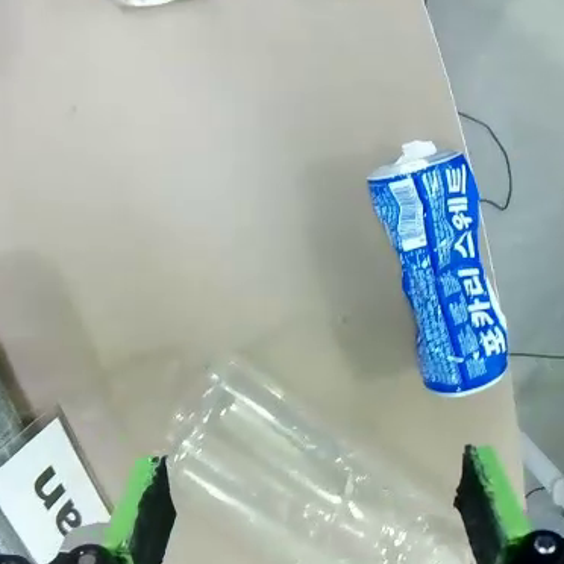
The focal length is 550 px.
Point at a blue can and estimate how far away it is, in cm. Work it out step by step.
Pixel: (440, 272)
Edge pixels: (410, 144), (479, 388)
Apparent size = √((479 − 410)² + (388 − 144)²) = 254 px
Physical size ≈ 13.5 cm
Depth = focal length × physical size / apparent size = 550 × 13.5 / 254 = 29.2 cm
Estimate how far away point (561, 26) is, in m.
1.104
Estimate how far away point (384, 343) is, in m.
0.324
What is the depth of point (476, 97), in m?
1.134
